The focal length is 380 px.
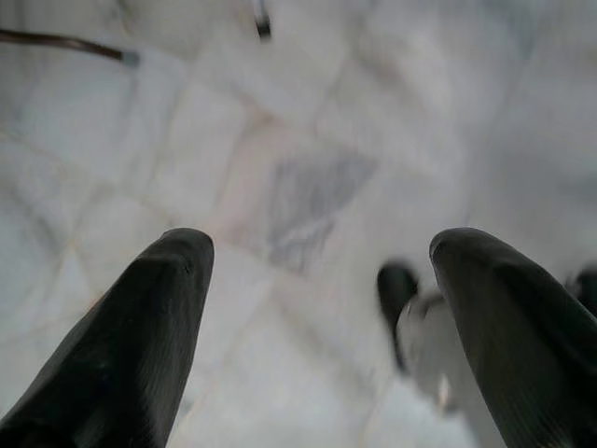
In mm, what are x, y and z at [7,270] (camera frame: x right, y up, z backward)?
(-623, -94, -798)

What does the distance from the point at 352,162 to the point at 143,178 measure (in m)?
0.405

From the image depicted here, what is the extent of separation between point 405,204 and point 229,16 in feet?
1.596

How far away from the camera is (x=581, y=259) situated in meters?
0.595

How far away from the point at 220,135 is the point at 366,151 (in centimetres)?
26.8

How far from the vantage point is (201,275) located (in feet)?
0.292

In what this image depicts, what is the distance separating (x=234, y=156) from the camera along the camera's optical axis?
0.694m

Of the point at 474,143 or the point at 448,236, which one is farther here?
the point at 474,143

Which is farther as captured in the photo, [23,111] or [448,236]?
[23,111]

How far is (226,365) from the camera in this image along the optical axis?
0.674 meters

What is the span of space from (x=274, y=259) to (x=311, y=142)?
218 millimetres

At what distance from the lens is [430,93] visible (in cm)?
64.7

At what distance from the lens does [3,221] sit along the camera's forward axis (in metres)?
0.821

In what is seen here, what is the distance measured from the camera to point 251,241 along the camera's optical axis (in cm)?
68.0

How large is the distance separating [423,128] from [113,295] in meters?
0.653

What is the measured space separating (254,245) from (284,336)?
167 mm

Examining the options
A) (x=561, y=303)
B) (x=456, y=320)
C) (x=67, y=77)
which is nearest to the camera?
(x=561, y=303)

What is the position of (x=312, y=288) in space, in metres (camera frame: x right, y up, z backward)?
(0.018, -0.110, -0.658)

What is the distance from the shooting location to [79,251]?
0.761m

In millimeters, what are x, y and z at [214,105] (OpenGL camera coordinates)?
(-164, 226, -709)

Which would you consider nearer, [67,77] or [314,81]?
[314,81]

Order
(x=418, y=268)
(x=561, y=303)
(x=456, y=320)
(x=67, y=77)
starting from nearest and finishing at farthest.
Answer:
(x=561, y=303), (x=456, y=320), (x=418, y=268), (x=67, y=77)

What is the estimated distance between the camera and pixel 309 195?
2.195 ft
